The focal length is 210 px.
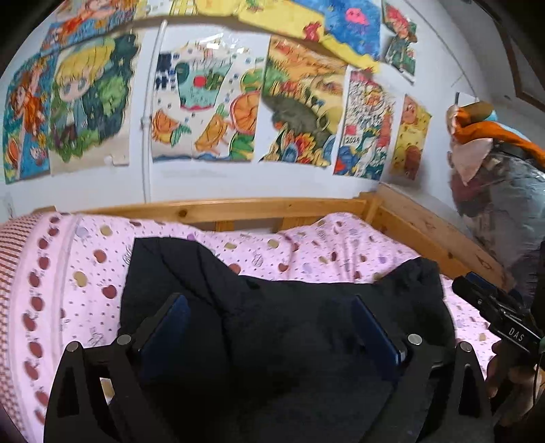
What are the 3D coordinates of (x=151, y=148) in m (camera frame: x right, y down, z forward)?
(-0.273, -0.208, 0.403)

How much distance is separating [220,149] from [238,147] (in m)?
0.05

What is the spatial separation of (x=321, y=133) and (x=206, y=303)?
21.50 inches

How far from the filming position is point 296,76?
0.43m

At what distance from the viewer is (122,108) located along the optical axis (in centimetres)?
32.1

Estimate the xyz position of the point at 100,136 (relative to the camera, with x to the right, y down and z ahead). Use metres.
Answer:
(-0.390, -0.234, 0.328)

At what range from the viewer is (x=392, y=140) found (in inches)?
26.12

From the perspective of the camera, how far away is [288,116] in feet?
1.60

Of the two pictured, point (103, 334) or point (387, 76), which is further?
point (387, 76)

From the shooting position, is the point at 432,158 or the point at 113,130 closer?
the point at 113,130

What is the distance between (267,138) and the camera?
50.5cm

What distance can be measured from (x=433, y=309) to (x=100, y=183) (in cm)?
71.5

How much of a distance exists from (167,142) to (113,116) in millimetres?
158

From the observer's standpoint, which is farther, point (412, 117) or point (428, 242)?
point (412, 117)

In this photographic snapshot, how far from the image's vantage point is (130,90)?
0.30 metres

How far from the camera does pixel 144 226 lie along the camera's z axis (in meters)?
0.27

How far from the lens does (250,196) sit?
1.865ft

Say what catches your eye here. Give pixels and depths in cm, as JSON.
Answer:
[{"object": "large black garment", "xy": [191, 269], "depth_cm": 23.7}, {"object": "pink apple-print sheet", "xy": [340, 249], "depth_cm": 40.1}]
